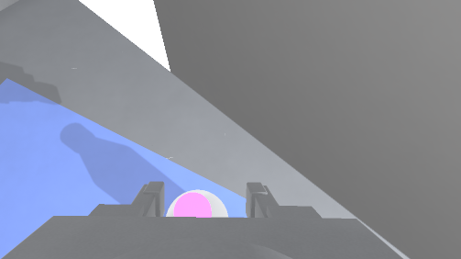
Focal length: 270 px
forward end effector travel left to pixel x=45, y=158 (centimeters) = 25.9
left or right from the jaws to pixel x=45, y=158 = left
